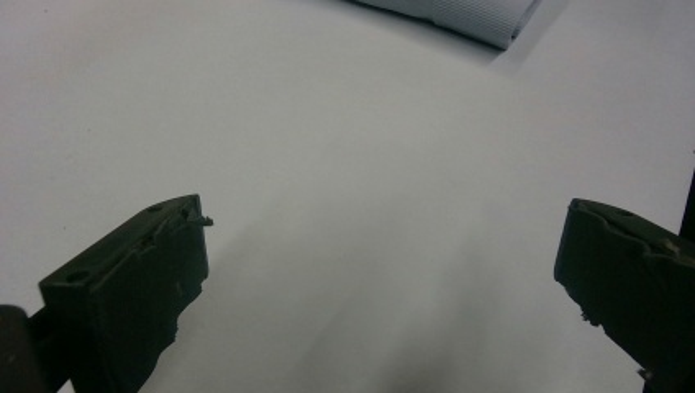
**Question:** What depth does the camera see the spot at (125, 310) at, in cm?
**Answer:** Maybe 6.2 centimeters.

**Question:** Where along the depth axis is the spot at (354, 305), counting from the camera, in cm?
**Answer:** Estimated at 14.4 centimeters.

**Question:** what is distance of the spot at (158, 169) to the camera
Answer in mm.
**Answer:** I'd say 186 millimeters.

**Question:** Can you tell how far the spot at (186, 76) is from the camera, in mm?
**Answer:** Maybe 228 millimeters.

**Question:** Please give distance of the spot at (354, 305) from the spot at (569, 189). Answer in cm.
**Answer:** My estimate is 11.9 centimeters.

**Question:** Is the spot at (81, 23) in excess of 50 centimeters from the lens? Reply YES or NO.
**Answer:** NO.

